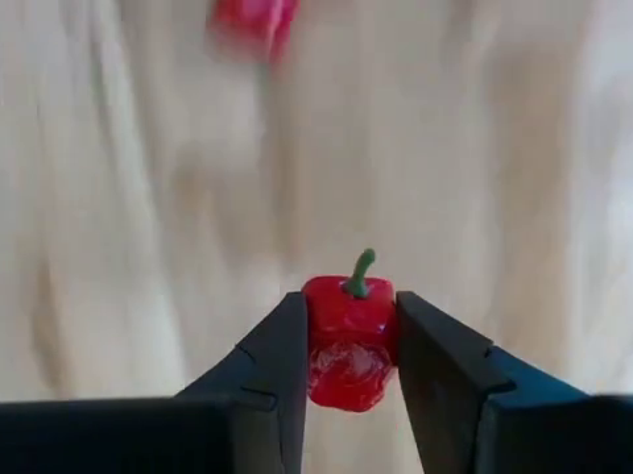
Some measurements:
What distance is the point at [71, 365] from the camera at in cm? 17.5cm.
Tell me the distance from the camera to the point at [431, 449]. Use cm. 7.8cm.
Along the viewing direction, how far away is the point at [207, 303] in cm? 17.5cm.
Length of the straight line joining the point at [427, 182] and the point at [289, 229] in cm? 5.9cm.
